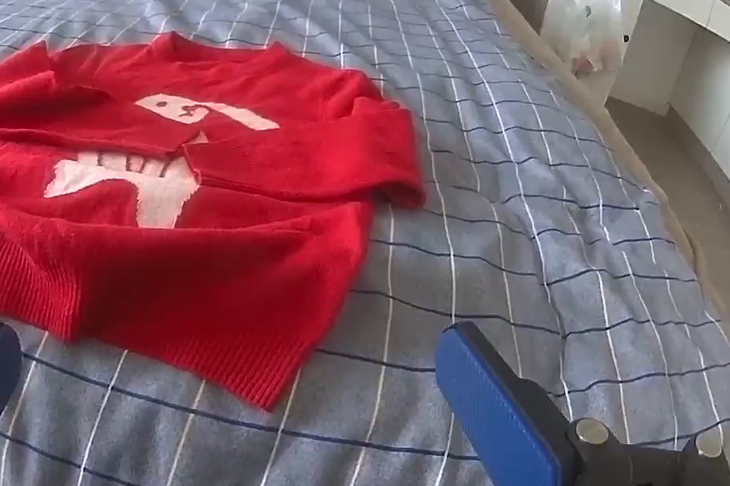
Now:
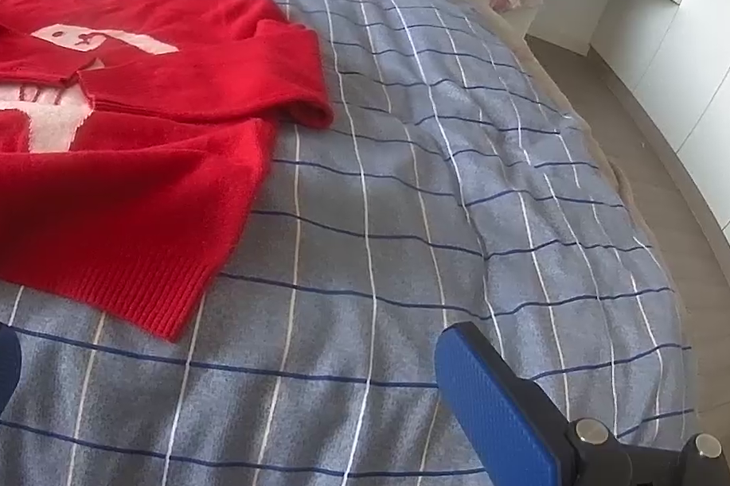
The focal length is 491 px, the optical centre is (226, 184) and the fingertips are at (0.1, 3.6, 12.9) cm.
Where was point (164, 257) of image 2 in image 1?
[264, 331]
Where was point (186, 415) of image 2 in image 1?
[273, 479]
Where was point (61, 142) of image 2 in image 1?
[168, 215]
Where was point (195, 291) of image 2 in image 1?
[292, 365]
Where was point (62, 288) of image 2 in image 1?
[166, 355]
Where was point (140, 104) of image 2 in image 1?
[243, 181]
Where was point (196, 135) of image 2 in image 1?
[297, 215]
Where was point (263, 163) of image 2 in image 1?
[362, 245]
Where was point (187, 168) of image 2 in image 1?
[289, 248]
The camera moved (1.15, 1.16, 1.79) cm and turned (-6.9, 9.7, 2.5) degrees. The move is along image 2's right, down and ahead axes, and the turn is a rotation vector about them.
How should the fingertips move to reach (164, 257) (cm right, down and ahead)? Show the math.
In image 1: (264, 331)
Lens distortion: too large to triangulate
Estimated depth: about 26.0 cm
Right of the camera = (x - centre x) * depth / focal length = (164 - 226) * 26.0 / 491 = -3.3 cm
Down from the camera = (y - centre y) * depth / focal length = (257 - 184) * 26.0 / 491 = 3.9 cm
Offset = (right, down, depth) - fingertips = (-3.3, 3.9, 26.0) - (0.1, 3.6, 12.9) = (-3.4, 0.3, 13.1) cm
Between the fingers? no
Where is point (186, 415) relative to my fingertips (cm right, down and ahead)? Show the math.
In image 1: (273, 479)
Lens distortion: too large to triangulate
Estimated depth: about 23.1 cm
Right of the camera: about -2.1 cm
Down from the camera: about 11.9 cm
Offset = (right, down, depth) - fingertips = (-2.1, 11.9, 23.1) - (0.1, 3.6, 12.9) = (-2.2, 8.3, 10.2) cm
Between the fingers? no
